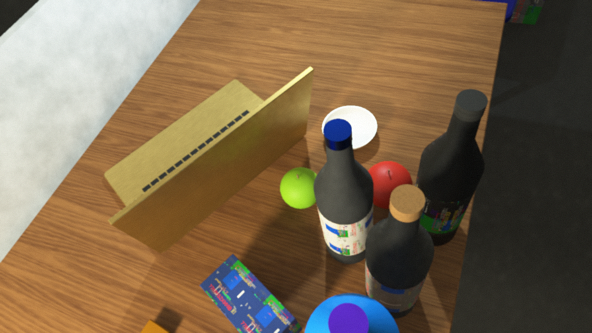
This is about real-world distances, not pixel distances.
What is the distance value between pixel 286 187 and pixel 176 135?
30.3 centimetres

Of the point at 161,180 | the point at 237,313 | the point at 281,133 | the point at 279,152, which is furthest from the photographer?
the point at 279,152

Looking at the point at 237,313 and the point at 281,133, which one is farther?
the point at 281,133

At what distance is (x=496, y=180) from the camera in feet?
4.52

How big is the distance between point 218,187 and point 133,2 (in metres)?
0.55

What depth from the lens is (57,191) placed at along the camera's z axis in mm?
810

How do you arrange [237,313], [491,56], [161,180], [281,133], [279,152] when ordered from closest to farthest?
[161,180] → [237,313] → [281,133] → [279,152] → [491,56]

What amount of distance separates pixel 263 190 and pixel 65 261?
0.38m

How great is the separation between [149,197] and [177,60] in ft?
1.86

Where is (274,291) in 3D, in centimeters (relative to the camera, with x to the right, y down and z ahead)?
(-3.4, 19.8, 63.1)

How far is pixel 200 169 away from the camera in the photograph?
55.7cm

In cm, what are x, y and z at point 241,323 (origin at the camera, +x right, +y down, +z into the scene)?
(-7.4, 21.3, 53.9)

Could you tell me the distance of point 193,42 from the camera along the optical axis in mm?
1007

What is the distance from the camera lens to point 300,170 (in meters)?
0.67

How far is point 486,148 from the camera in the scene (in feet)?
4.77

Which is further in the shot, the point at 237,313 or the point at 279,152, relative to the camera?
the point at 279,152

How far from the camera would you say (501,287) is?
1188 millimetres

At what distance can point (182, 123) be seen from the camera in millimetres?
843

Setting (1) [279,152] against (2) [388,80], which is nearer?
(1) [279,152]

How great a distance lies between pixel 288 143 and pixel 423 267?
15.26 inches

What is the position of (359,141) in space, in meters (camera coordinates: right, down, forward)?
(0.122, -0.049, 0.759)

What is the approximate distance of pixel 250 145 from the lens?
2.048 ft

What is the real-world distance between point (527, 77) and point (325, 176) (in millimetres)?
1493
